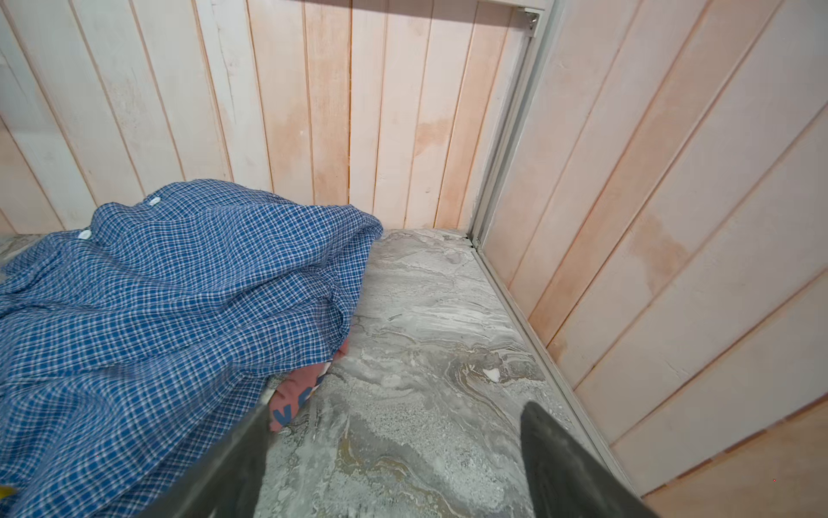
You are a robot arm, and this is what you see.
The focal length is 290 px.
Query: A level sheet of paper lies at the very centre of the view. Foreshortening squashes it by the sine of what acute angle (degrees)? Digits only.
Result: 38
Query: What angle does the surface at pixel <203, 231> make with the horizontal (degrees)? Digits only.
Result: 30
